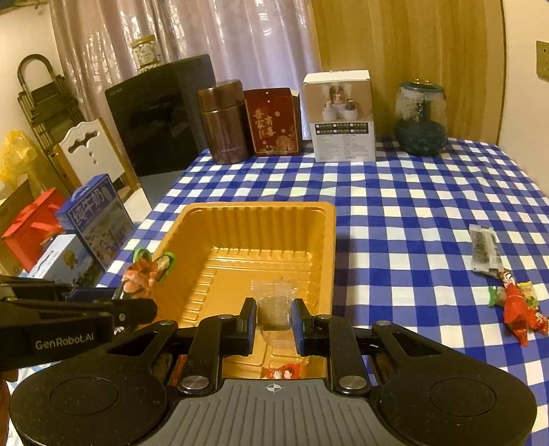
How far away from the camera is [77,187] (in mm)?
1073

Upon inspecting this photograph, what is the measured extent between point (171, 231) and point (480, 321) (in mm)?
403

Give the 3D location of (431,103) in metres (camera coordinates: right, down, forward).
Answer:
(0.329, -0.258, 0.454)

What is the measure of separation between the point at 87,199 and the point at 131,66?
119.6 centimetres

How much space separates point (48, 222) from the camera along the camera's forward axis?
2.697ft

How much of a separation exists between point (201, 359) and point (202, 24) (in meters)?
1.690

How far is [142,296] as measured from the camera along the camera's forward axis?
179 millimetres

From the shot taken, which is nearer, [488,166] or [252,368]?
[252,368]

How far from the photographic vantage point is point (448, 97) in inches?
20.62

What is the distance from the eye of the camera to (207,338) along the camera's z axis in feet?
0.247

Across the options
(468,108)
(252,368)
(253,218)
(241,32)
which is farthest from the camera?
(241,32)

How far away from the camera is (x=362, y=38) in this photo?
0.491 metres

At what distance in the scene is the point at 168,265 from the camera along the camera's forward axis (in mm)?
225

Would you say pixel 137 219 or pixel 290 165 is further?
pixel 137 219

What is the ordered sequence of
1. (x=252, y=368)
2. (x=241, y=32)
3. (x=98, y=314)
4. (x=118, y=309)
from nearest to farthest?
(x=98, y=314) < (x=118, y=309) < (x=252, y=368) < (x=241, y=32)

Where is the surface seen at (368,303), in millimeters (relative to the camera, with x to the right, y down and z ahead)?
(107, 90, 282)

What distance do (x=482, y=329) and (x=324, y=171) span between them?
412 millimetres

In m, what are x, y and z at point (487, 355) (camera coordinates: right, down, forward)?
(0.225, 0.134, 0.189)

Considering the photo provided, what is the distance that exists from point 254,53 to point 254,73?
12.6 cm

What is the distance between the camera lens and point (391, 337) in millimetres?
74

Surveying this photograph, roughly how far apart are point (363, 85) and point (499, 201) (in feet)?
1.119

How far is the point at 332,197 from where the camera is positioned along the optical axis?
0.462m

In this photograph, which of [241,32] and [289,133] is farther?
[241,32]
